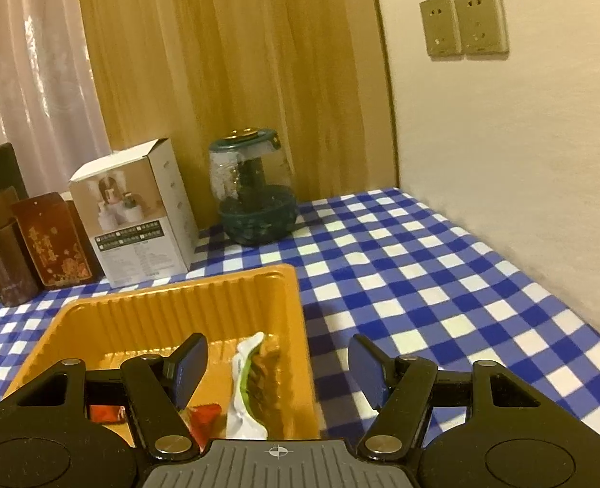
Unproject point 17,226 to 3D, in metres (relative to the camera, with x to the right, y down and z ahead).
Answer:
(-0.472, -0.034, 0.465)

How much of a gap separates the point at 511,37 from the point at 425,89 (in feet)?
0.70

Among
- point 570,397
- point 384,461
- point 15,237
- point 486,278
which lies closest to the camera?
point 384,461

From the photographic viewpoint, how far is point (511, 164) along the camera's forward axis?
361 millimetres

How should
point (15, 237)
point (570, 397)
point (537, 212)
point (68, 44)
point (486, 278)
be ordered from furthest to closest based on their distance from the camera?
point (68, 44)
point (15, 237)
point (486, 278)
point (537, 212)
point (570, 397)

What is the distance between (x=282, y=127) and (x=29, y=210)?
0.44 metres

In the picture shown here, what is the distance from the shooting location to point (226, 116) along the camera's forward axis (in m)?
0.56

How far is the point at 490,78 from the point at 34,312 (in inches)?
28.61

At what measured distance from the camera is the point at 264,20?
0.51 metres

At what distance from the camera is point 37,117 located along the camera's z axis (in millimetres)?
1138

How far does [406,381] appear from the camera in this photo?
0.08 meters

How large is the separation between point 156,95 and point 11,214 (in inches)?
12.56

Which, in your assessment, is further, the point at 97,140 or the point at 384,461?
the point at 97,140

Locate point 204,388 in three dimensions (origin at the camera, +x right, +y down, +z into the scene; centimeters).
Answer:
(-8.7, 13.2, 30.2)

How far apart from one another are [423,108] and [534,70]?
0.25 metres

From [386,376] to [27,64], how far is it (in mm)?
1672

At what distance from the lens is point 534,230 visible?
1.143 feet

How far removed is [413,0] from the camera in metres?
0.43

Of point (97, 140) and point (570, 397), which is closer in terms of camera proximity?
point (570, 397)

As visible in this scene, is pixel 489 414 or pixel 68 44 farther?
pixel 68 44

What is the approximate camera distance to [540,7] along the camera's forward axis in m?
0.23

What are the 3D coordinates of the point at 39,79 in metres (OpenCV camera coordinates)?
(-1.052, -0.689, 1.070)

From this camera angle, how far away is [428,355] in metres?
0.30
